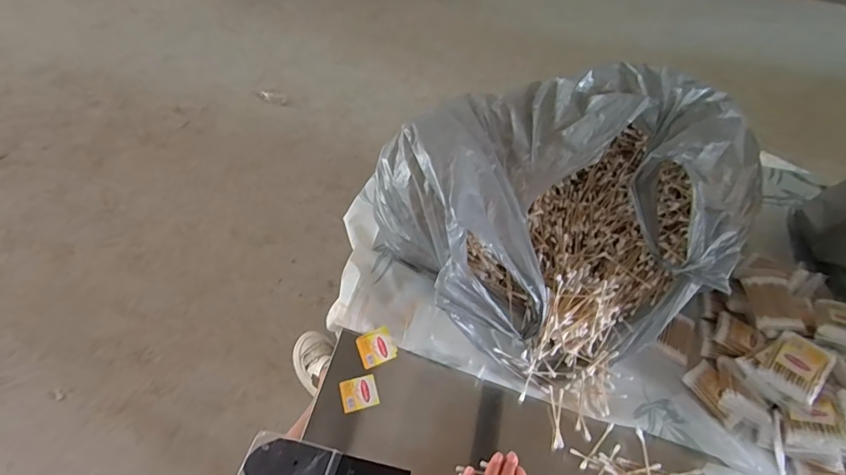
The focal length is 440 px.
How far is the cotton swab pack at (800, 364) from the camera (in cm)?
54.6
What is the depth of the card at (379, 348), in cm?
59.1
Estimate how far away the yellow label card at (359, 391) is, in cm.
55.7
